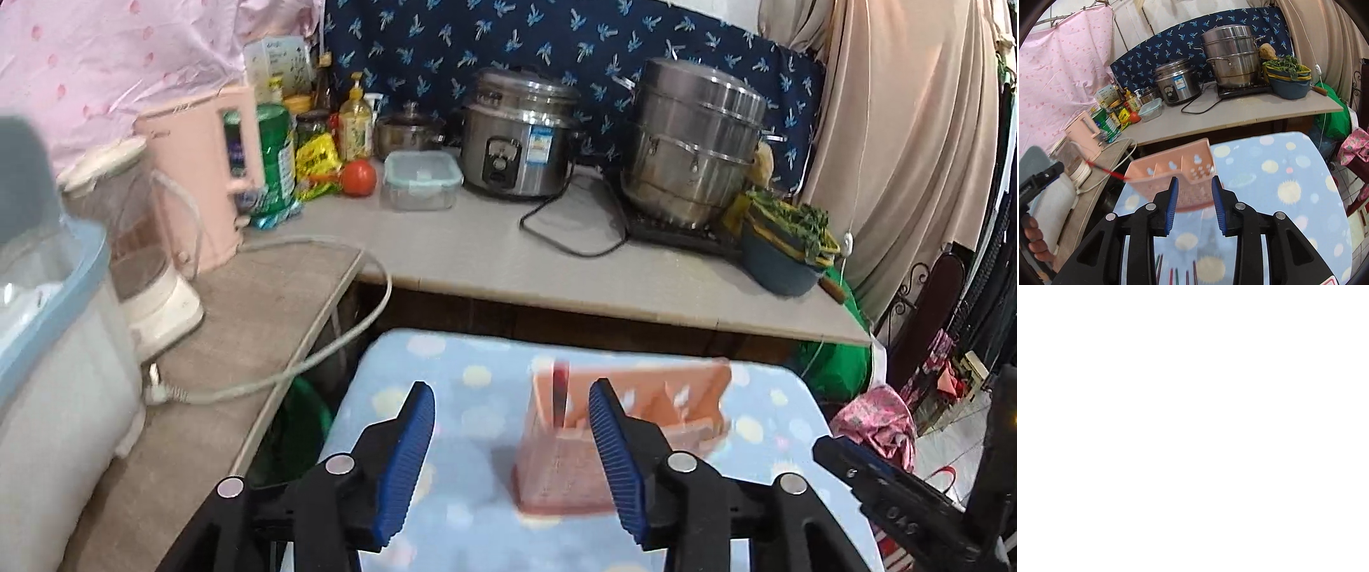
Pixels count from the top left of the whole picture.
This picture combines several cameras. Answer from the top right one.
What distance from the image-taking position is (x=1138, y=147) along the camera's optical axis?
0.65 m

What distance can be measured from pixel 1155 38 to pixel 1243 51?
0.67 metres

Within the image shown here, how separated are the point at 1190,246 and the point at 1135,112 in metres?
0.81

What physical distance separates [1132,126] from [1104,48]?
2.576 feet

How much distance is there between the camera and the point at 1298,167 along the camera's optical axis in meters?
0.28

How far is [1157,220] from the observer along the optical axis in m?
0.07

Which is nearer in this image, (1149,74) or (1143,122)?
(1143,122)

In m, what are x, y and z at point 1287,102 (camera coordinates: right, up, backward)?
(0.404, 0.195, -0.469)

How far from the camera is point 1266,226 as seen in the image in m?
0.06

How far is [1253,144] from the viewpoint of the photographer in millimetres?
399

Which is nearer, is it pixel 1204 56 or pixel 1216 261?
pixel 1216 261

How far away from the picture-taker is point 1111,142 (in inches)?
28.27

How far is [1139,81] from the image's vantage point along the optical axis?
1.00 metres

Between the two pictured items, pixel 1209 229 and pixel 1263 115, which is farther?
pixel 1263 115

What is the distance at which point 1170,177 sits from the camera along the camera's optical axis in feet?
0.74

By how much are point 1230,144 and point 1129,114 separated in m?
0.76

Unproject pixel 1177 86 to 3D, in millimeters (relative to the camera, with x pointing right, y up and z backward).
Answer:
(-98, 332, -696)

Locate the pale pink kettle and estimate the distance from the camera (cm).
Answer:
(1084, 133), 52.2 cm
